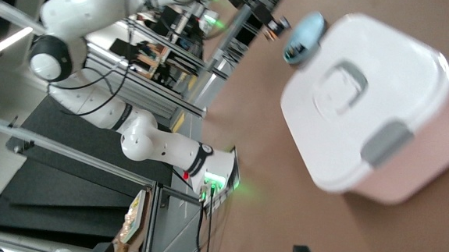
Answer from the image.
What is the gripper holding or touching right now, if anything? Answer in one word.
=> Nothing
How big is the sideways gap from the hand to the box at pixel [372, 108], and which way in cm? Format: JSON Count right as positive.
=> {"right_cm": 22.3}
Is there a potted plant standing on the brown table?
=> No, there is no potted plant on the table.
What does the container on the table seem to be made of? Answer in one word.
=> Plastic
